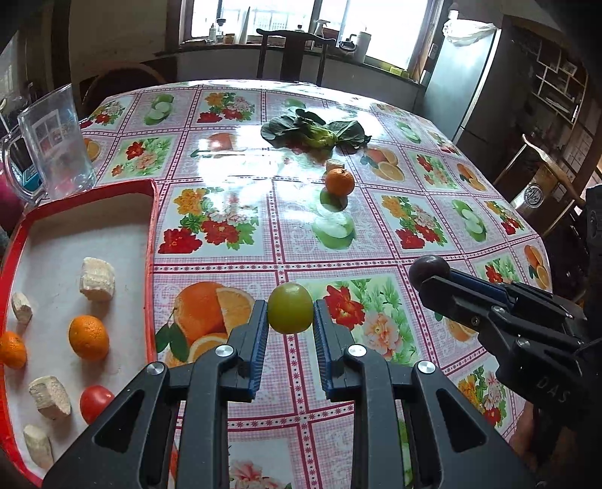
Relative to the camera, pixel 248,72 sits at a depth of 110.4 centimeters.
Pixel 119,209 sits 19.5 centimeters from the camera.
Looking through the camera, pixel 421,319 is about 18.3 centimeters away.
Seen from the camera, pixel 299,238 lies at a depth of 22.0 centimeters.
Of pixel 259,261 and pixel 427,266, the one with the larger depth is pixel 259,261.
Pixel 342,230 is at a depth of 23.6 centimeters.
